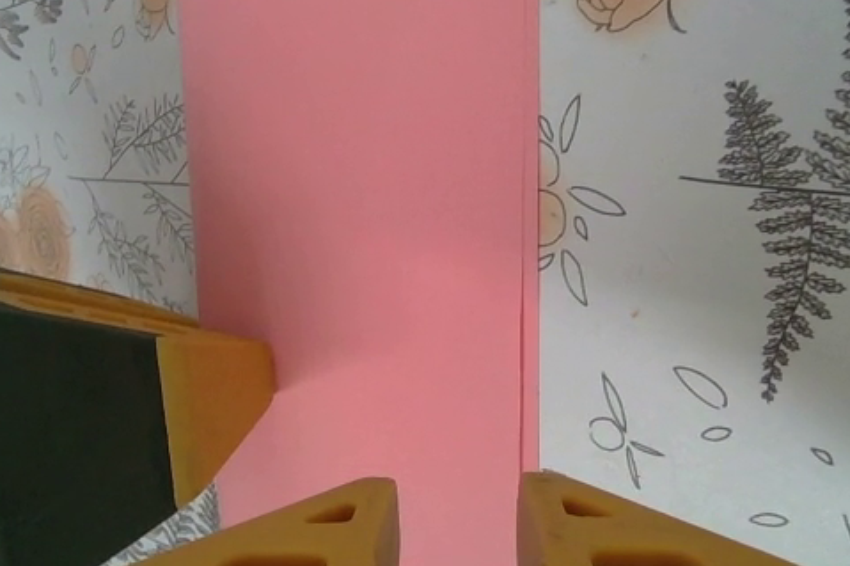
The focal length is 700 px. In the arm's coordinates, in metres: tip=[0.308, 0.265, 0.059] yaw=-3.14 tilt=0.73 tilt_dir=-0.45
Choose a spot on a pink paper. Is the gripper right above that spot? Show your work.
Pink paper: pixel (359, 45)
Going straight down, the gripper lands at: (608, 412)
Error right in the image ≈ -0.058 m
Error up in the image ≈ 0.068 m
Image right, in the arm's axes = (cos(yaw), sin(yaw)) = (cos(-3.14), sin(-3.14)) = (-1.000, -0.002)
Image up, in the arm's axes = (-sin(yaw), cos(yaw)) = (0.002, -1.000)
Move = error right × image right + error up × image up = -0.058 × (-1.000, -0.002) + 0.068 × (0.002, -1.000) = (0.058, -0.068) m
New position = tip + move = (0.308, 0.265) + (0.058, -0.068) = (0.366, 0.197) m
Distance to move = √(0.058² + (-0.068)²) = 0.089 m
Lined up (within 0.02 m)? 0.089 ≥ 0.02, so no
